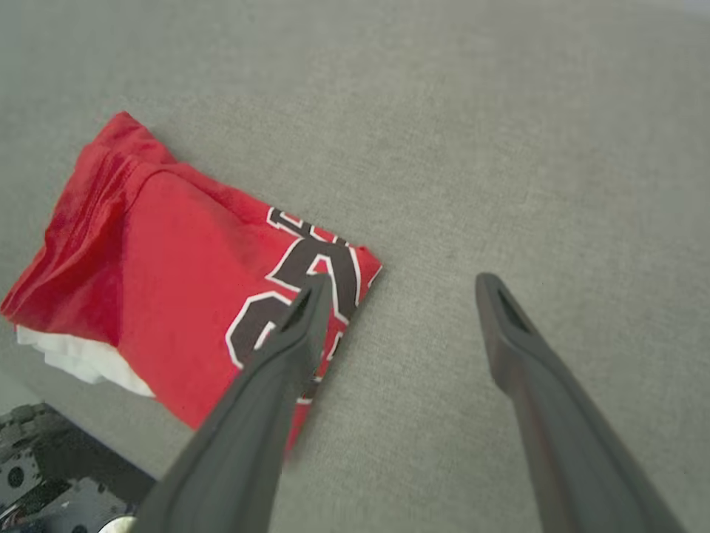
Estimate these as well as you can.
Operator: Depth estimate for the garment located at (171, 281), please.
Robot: Approximately 226 mm
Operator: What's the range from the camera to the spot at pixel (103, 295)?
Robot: Approximately 240 mm
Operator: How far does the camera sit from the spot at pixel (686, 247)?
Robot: Approximately 203 mm
